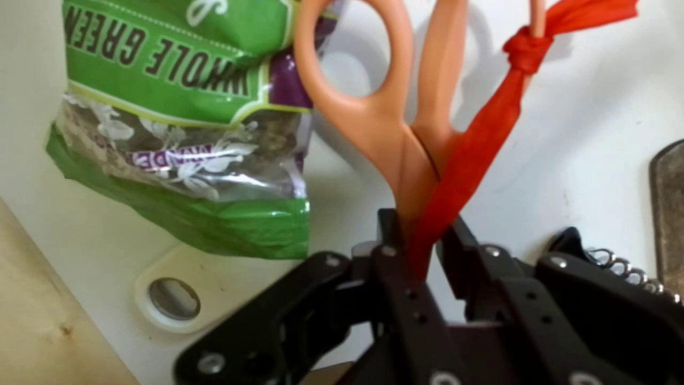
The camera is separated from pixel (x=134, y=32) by 13 cm.
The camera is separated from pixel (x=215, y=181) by 15 cm.
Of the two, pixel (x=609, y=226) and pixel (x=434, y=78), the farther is pixel (x=609, y=226).
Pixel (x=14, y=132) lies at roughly 21 cm from the camera.
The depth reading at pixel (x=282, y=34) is 14 cm.
